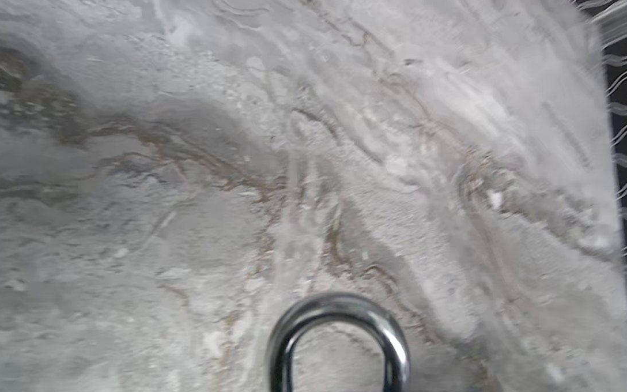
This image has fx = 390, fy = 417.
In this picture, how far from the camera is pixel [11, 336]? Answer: The camera is 16.7 cm from pixel [11, 336].
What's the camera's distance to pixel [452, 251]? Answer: I'd say 31.6 cm.
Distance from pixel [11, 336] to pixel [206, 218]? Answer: Just about 9.3 cm.
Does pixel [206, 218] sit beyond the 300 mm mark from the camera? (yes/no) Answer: No
